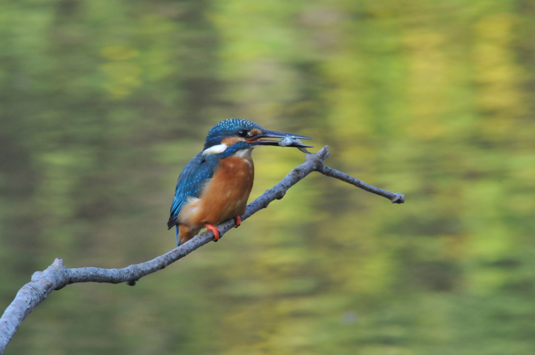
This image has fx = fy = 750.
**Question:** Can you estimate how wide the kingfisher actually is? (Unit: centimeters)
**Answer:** 4.9

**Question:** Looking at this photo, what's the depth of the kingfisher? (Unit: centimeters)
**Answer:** 53.5

